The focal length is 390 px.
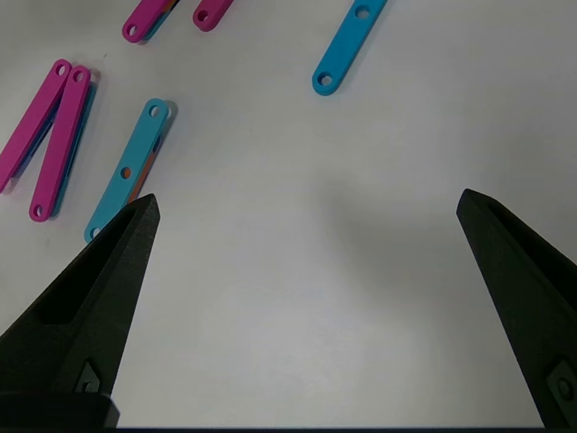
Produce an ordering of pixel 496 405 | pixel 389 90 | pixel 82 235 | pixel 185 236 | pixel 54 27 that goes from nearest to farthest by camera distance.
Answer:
pixel 496 405, pixel 389 90, pixel 185 236, pixel 82 235, pixel 54 27

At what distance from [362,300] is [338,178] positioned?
0.079 m

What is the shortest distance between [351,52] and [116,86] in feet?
0.617

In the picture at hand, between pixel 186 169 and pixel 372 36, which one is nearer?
pixel 372 36

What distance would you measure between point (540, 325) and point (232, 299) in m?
0.203

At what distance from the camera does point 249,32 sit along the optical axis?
11.31 inches

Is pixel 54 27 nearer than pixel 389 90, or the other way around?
pixel 389 90

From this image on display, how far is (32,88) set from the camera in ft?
1.104

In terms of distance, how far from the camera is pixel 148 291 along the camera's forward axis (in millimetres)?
280

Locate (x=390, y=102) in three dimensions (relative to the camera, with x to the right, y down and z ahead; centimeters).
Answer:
(6.5, -7.3, 25.3)

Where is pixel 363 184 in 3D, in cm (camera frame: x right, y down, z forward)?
(4.7, -2.0, 25.0)

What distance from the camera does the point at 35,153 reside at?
0.326 metres

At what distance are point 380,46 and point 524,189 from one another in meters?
0.126

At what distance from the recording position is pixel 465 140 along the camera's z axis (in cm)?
23.8

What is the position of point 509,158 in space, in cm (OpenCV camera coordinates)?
(12.9, -3.4, 23.1)

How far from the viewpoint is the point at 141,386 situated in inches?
10.66

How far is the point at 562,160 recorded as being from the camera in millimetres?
224

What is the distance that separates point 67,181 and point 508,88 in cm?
32.5

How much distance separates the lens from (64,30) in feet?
1.100

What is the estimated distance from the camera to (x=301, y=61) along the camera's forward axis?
0.273 m

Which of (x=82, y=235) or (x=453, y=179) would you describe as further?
(x=82, y=235)

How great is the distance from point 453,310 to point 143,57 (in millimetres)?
289

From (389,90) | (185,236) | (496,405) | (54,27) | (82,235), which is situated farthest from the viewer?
(54,27)
